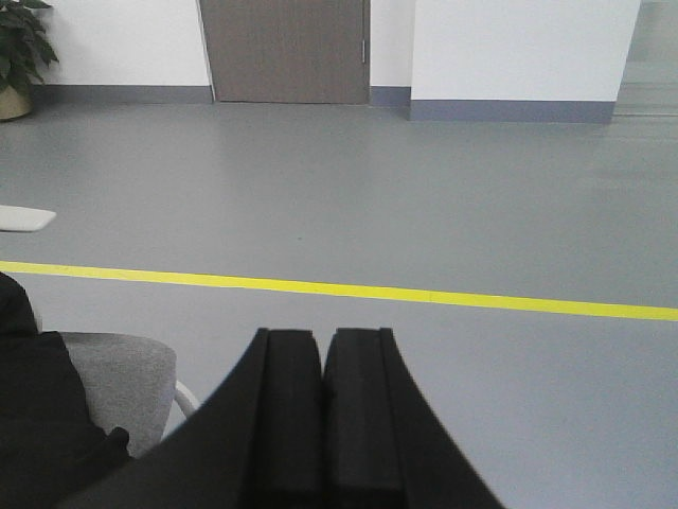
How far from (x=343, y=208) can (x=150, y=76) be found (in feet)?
6.06

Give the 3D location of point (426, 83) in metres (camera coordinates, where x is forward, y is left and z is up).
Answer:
(2.655, -0.514, 0.745)

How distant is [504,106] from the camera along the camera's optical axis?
103.77 inches

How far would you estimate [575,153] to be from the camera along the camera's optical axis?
2288 mm

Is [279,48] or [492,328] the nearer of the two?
[492,328]

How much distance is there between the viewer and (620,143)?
7.698ft

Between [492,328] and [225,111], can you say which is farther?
[225,111]

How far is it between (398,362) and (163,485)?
0.05 meters

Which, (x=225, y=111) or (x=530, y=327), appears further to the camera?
(x=225, y=111)

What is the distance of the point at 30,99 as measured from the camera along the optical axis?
319.5 cm

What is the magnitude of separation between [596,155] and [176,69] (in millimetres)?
2321

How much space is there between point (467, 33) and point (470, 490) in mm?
2681

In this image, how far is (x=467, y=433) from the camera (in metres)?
1.13

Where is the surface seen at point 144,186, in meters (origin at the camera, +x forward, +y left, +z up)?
(2.281, 0.780, 0.193)

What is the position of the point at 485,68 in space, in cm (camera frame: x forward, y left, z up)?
(256.3, -78.5, 79.0)

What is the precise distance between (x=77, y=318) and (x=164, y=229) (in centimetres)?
50.3

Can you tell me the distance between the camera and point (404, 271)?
163.5 centimetres

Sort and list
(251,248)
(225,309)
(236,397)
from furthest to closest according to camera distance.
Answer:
1. (251,248)
2. (225,309)
3. (236,397)

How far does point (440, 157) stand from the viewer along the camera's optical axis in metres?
2.34

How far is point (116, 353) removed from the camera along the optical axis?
0.80 metres

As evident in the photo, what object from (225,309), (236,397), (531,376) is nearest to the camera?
(236,397)

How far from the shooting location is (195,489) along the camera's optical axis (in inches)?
3.38

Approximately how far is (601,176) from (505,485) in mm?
1490
